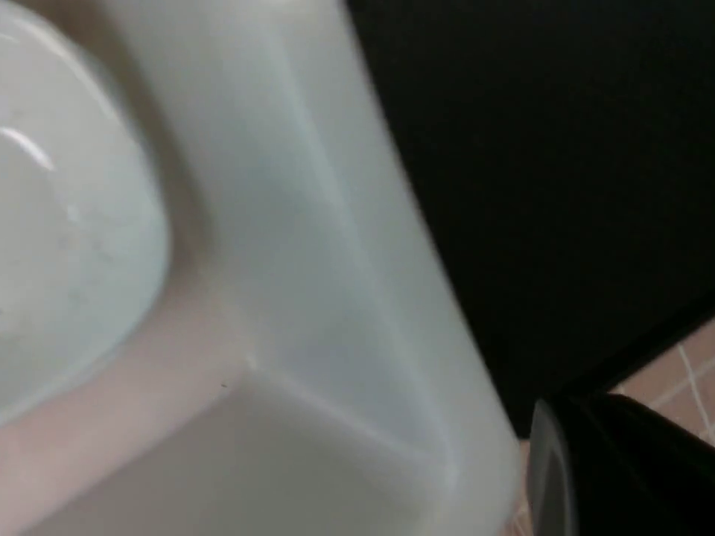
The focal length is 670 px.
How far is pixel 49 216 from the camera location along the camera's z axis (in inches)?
9.11

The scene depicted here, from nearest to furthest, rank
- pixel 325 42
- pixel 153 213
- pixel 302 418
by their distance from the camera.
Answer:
pixel 325 42 < pixel 153 213 < pixel 302 418

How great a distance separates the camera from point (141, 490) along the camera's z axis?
255 mm

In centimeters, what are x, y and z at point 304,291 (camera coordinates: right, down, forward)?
(-1.6, 0.7, 20.6)

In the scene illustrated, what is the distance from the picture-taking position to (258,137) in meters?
0.177

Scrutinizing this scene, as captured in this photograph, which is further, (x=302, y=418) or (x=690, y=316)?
(x=690, y=316)

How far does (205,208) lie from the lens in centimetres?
24.8

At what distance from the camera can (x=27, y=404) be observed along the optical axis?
20.8 centimetres

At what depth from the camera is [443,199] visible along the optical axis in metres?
0.326

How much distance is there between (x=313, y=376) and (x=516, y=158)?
0.166m

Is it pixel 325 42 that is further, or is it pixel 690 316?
pixel 690 316

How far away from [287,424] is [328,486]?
0.046 meters

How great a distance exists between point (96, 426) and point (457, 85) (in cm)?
22.3

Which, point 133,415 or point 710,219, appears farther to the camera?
point 710,219

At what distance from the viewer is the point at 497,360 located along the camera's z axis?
13.61 inches

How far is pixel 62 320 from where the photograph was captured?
0.223 m

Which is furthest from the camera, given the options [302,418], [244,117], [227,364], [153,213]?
[227,364]

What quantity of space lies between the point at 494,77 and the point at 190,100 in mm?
179

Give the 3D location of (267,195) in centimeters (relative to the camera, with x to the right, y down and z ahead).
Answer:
(-2.6, -2.1, 19.2)

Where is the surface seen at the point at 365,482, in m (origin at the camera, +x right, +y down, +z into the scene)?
(0.002, 0.066, 0.206)

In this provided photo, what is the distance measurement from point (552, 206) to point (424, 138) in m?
0.083

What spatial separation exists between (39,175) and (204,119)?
7.0 centimetres

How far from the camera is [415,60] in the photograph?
0.314 metres
